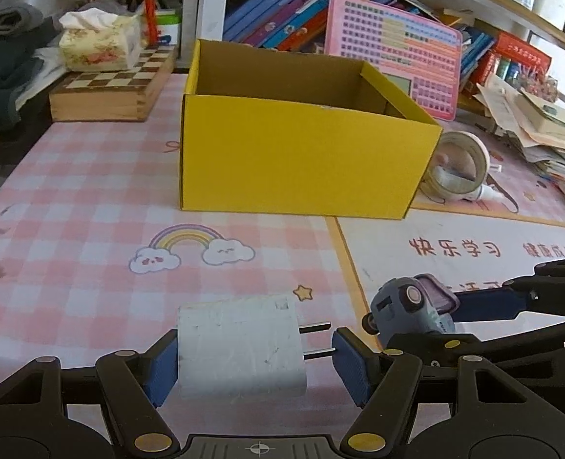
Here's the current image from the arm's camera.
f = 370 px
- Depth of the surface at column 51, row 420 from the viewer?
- 56 mm
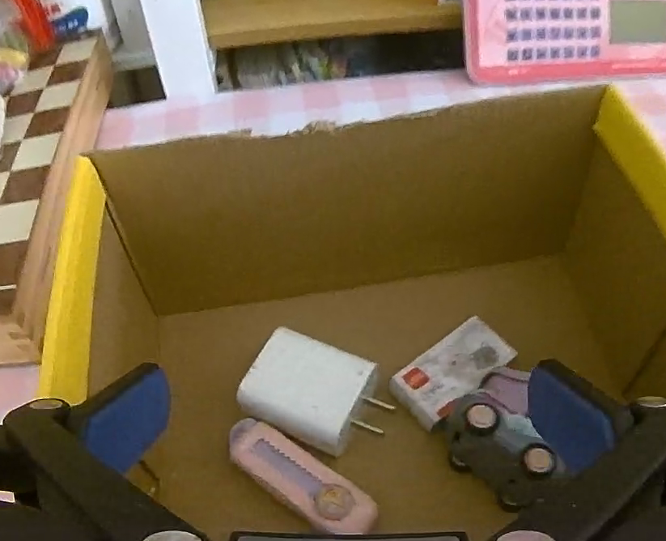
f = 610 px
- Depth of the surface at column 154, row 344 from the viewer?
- 304 mm
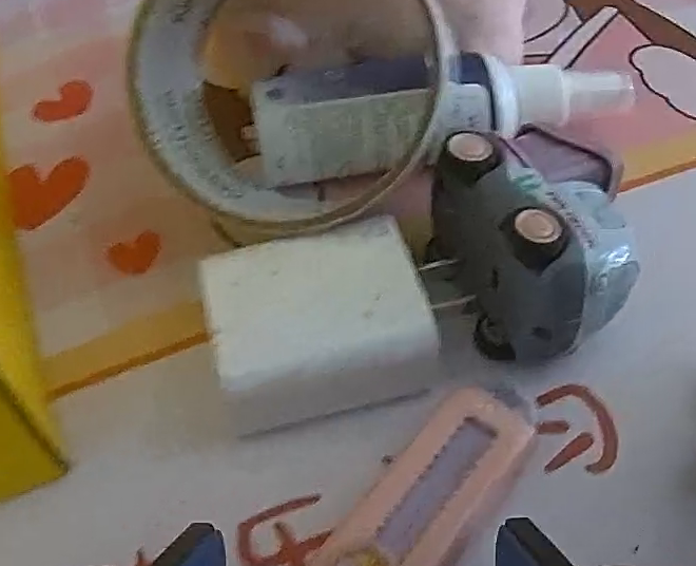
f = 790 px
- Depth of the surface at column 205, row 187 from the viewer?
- 209 mm
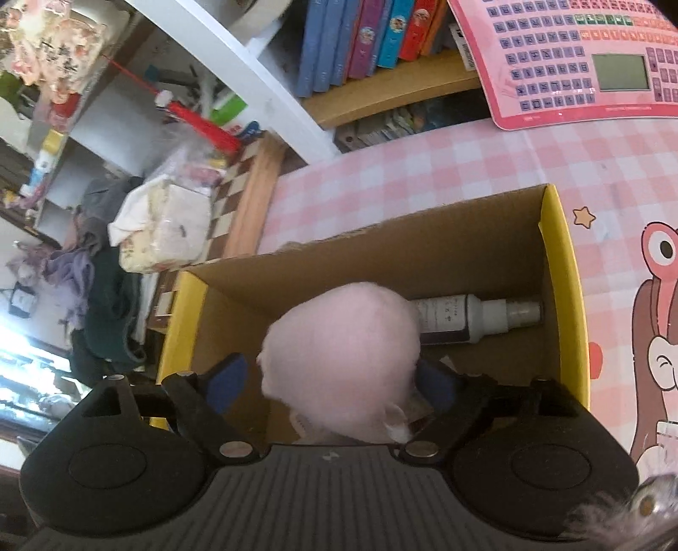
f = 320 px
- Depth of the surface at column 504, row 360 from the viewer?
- 186 mm
